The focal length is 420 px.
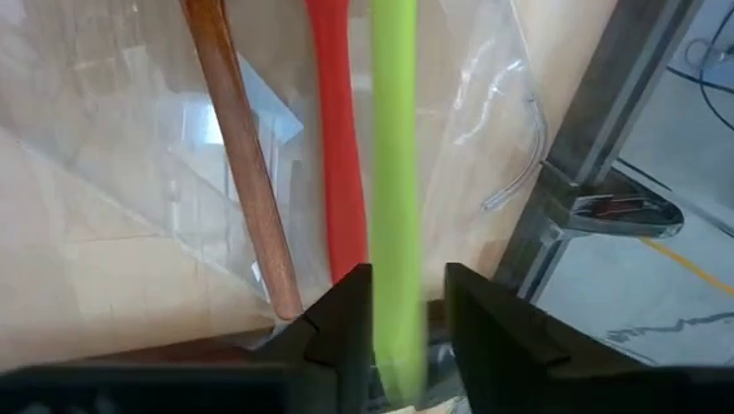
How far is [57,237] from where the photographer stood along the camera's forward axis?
0.139m

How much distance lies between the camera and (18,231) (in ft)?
0.437

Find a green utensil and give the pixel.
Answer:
[392,168]

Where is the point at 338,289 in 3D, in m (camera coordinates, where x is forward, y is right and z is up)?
(0.087, -0.006, -0.017)

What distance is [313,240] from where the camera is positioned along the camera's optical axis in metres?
0.173

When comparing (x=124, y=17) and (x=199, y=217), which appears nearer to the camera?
(x=124, y=17)

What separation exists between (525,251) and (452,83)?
0.109 m

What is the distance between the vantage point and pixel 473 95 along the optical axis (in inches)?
6.35

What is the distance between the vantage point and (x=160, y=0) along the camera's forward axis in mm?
110

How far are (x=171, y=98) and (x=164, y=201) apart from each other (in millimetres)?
39

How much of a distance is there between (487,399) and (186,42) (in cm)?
11.8

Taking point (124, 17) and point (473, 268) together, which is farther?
point (473, 268)

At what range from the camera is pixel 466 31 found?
0.144 metres

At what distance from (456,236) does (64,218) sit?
163 millimetres

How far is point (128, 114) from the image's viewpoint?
12.4cm

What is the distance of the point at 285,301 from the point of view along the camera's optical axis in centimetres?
19.0

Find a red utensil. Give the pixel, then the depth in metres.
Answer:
(333, 128), 0.142 metres

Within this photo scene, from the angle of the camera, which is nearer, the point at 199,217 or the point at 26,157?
the point at 26,157

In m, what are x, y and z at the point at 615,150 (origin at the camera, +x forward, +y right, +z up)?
(0.182, 0.110, 0.025)
